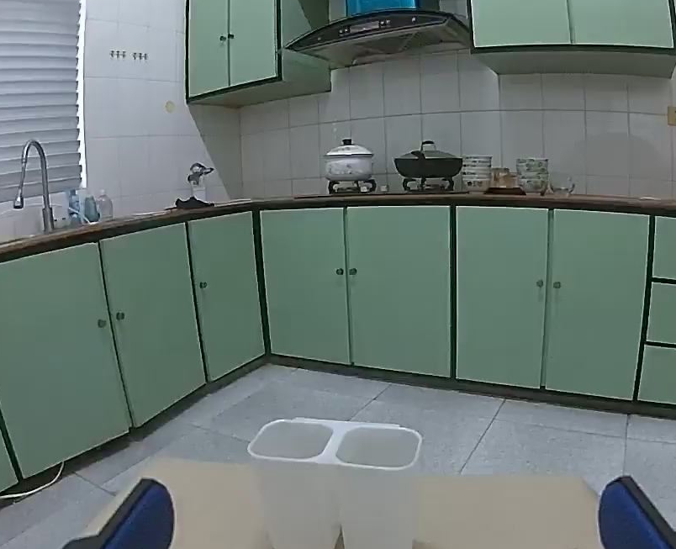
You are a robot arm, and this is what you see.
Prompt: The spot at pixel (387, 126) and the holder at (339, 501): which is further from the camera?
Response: spot at pixel (387, 126)

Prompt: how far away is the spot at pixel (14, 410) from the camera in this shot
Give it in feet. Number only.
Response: 4.4

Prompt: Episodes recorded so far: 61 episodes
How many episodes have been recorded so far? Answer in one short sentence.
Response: So far, 61 episodes have been recorded.

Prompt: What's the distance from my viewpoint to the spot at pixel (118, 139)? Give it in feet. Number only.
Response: 7.4

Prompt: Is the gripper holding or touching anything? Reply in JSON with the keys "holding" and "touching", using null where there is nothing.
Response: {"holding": null, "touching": null}

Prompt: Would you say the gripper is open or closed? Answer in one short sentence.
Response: The gripper is open.

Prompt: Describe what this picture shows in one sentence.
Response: A kitchen with green cabinets, white tiled walls and two pots on a stove is seen from behind a white two-compartment container, with blue and black gripper tips at the bottom corners.

